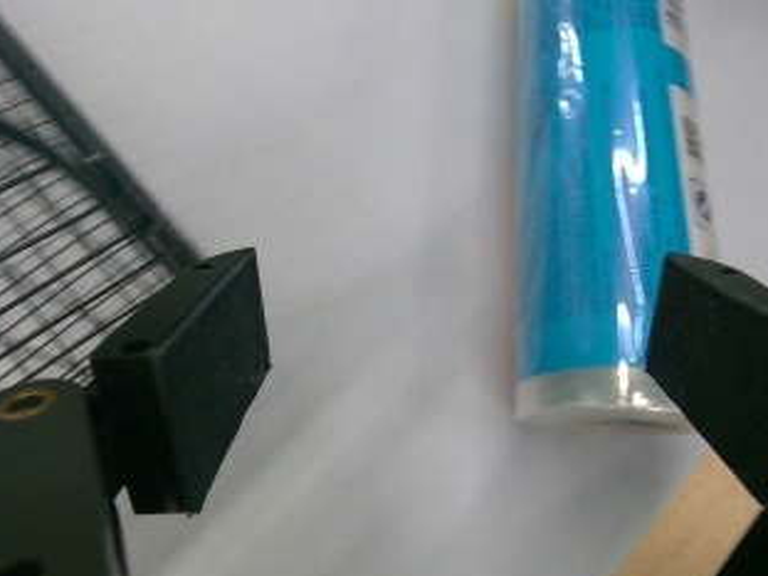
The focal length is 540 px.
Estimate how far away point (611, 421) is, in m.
0.143
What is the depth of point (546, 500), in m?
0.177
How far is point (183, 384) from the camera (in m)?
0.075
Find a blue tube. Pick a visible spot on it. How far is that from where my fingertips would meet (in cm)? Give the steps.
Where the fingertips would meet: at (471, 327), depth ~ 11.2 cm
Blue tube: at (606, 211), depth ~ 15.2 cm
Ahead = object depth - fingertip depth = 15.2 - 11.2 = 4.0 cm
Right of the fingertips ~ 4.2 cm
Down from the fingertips ~ -3.1 cm
Distance = sqrt(ahead**2 + right**2 + down**2) = sqrt(4.0**2 + 4.2**2 + (-3.1)**2) = 6.6 cm
